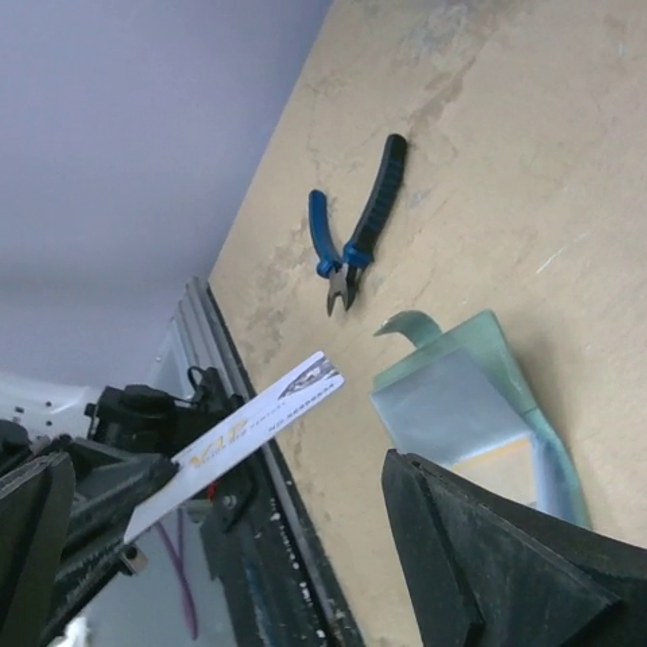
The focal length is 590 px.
**The card at pixel column 250, row 429, left or right of the fingertips, and how much in mm? Just the number. Count left as positive.**
-7

**Measured only along the gripper's pointing direction, how far away from the fingertips is the card at pixel column 250, row 429 in mm? Just the number.**
42

